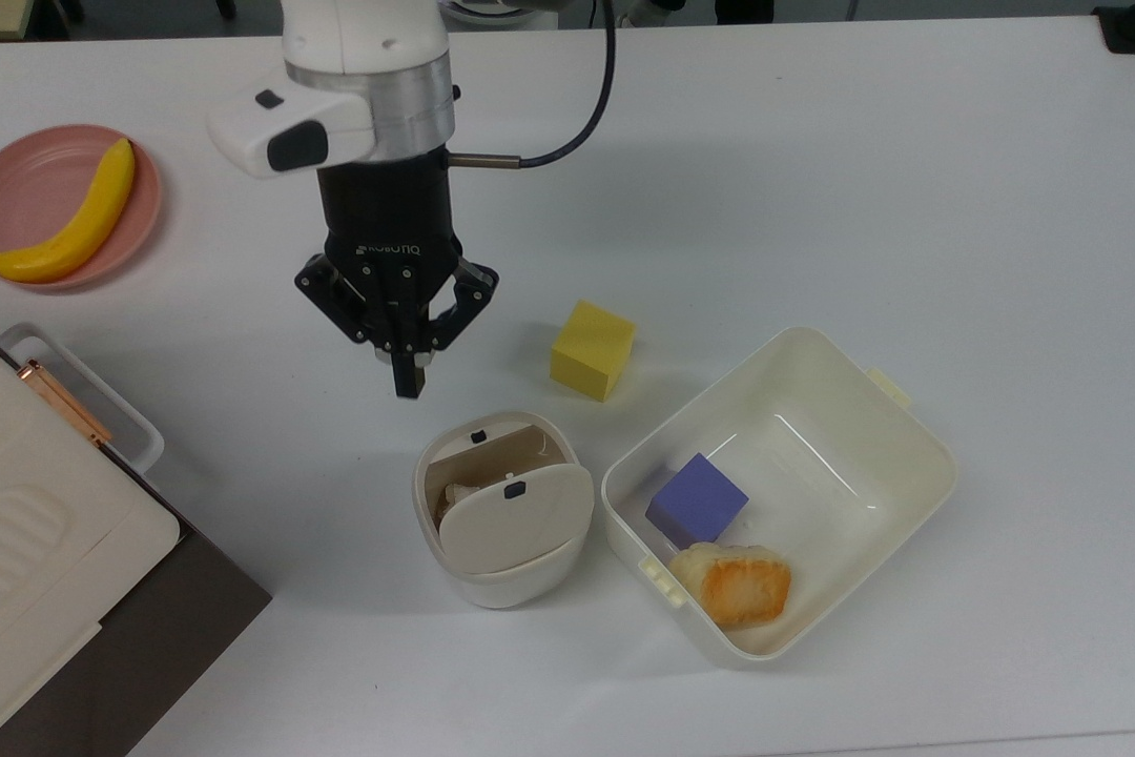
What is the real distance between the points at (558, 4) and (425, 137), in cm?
12.2
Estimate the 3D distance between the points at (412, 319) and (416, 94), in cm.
15.0
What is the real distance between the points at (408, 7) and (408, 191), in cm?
9.8
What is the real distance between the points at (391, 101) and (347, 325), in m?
0.171
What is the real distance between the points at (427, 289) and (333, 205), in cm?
7.9
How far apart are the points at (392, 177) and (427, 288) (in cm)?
8.6
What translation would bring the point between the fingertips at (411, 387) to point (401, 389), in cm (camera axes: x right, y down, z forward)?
-0.4, 0.1, -1.2
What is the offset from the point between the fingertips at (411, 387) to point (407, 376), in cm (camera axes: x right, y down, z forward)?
0.0, -0.7, -1.9
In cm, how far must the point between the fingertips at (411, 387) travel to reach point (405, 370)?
2.3
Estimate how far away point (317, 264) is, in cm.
58.8
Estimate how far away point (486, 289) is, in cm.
57.1
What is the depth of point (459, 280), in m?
0.578
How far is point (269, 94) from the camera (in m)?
0.488
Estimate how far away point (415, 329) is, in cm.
59.7
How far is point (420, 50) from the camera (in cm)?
47.9
